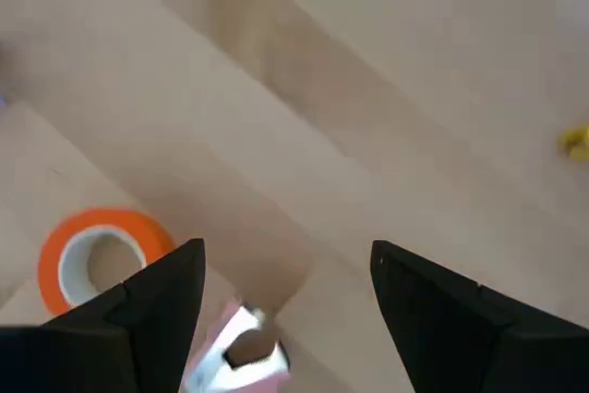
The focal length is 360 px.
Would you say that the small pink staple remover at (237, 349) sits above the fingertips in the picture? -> no
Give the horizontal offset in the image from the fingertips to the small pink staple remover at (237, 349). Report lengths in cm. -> 2.1 left
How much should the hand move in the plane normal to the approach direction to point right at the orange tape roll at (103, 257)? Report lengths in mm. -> 95 left; 43 down
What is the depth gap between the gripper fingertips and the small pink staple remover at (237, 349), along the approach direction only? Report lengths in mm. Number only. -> 42
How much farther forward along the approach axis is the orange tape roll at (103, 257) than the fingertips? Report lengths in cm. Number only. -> 7.1
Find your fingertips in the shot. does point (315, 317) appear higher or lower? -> lower
